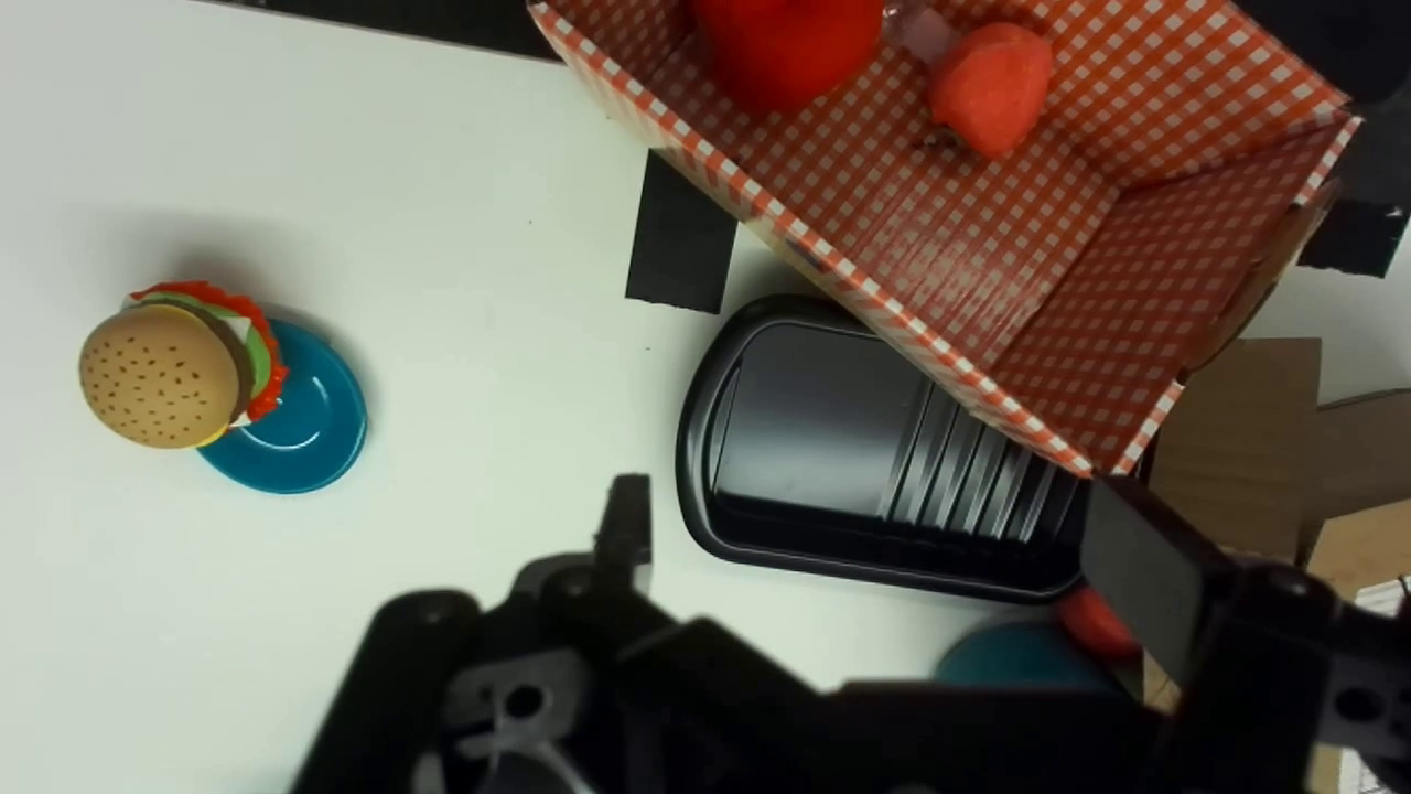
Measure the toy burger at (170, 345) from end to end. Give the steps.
True size ≈ 7.6 cm
Edge pixels: (148, 289), (210, 443)
Size in the image = √((210 - 148)² + (443 - 289)²) = 166 px
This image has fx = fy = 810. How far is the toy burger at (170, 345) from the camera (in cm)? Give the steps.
Depth = focal length × true size / size in the image = 810 × 7.6 / 166 = 37.1 cm
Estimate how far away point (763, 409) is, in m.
0.439
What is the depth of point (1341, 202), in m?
0.412
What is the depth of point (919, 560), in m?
0.461
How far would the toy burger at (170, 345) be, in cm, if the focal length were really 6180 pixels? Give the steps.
Depth = focal length × true size / size in the image = 6180 × 7.6 / 166 = 282.9 cm
